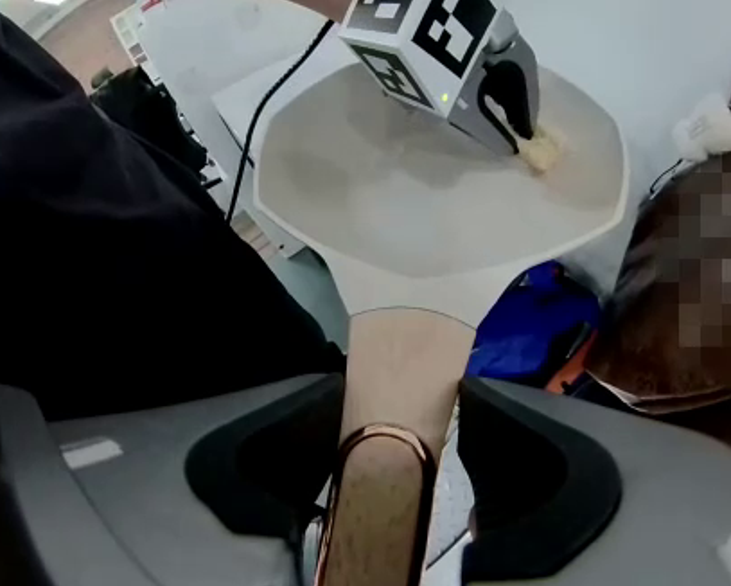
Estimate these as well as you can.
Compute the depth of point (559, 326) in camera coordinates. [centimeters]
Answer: I'd estimate 45.2 centimeters.
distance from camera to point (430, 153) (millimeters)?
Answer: That's 274 millimeters.
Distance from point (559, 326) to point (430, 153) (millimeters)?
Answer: It comes to 423 millimeters.
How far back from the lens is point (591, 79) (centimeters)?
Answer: It's roughly 23.1 centimeters from the lens.
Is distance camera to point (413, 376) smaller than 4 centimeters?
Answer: No.
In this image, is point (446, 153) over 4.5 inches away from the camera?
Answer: Yes.
